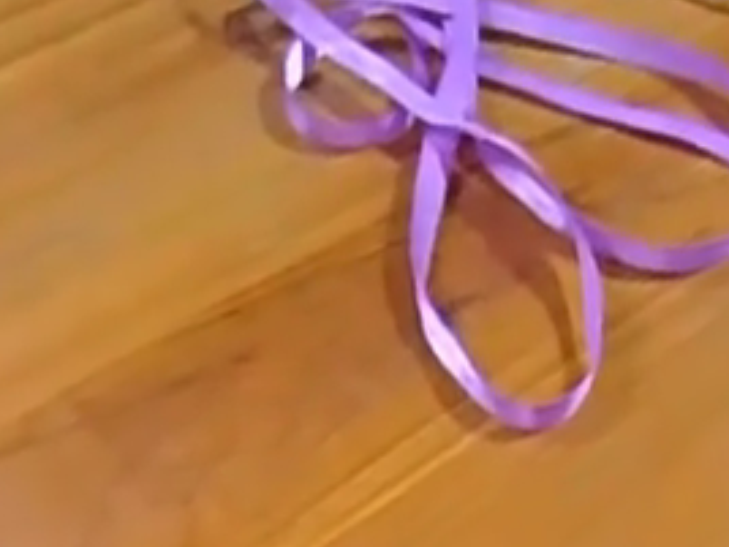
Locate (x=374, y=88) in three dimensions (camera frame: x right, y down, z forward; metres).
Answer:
(0.003, -0.055, 0.484)

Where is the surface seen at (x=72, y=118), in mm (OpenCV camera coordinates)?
(-87, -46, 496)

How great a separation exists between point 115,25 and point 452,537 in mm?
226

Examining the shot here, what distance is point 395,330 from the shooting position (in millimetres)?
427

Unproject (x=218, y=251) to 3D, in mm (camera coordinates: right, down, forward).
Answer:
(-40, -6, 453)

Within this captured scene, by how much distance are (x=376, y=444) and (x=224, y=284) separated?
7.0 cm

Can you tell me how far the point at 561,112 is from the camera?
47.5cm

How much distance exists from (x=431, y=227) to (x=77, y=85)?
5.16 inches

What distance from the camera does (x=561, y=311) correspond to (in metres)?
0.424

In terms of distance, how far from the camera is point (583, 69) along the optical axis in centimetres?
48.8

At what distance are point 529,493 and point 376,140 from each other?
13.3cm

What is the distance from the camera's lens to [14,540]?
385 millimetres

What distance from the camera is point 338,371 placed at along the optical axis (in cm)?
41.9

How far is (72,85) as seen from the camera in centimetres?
50.6

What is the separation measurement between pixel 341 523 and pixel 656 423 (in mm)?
81

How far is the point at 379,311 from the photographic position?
433mm

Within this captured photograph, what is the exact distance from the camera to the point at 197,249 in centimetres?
45.5

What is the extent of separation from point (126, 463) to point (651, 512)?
12.7 cm
